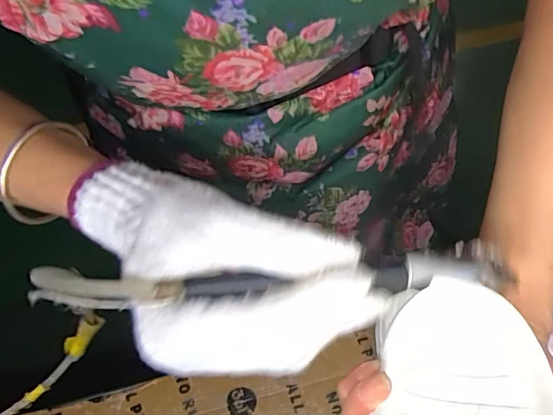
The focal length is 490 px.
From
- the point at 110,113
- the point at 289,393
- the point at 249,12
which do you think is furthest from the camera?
the point at 289,393

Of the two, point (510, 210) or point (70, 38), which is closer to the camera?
point (70, 38)

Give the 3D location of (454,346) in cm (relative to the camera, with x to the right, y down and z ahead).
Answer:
(9.8, 7.6, 24.9)

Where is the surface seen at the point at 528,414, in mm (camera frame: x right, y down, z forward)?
(116, 96, 198)

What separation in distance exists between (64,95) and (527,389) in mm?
397

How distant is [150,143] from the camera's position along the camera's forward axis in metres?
0.378

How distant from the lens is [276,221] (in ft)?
0.717

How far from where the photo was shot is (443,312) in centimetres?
26.1

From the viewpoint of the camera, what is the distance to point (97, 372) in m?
0.588

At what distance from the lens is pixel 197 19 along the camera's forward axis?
0.223 m

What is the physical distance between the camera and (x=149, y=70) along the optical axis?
255 mm

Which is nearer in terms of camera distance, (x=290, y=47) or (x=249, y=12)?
(x=249, y=12)

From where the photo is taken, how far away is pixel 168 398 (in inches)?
21.67

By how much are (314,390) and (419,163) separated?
27.3 cm

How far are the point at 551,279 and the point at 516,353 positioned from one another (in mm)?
64

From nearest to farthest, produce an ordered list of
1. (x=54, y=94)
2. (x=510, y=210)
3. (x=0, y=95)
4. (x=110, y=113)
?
(x=510, y=210) → (x=0, y=95) → (x=110, y=113) → (x=54, y=94)

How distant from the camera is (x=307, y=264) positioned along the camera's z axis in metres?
0.211

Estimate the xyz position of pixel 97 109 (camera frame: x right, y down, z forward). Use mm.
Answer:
(-122, -66, 393)

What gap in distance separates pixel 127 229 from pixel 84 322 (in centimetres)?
25.4

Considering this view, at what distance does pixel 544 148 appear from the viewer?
0.878 feet

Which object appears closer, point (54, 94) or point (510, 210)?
point (510, 210)

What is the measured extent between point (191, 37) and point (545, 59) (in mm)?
199

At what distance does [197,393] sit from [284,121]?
349mm
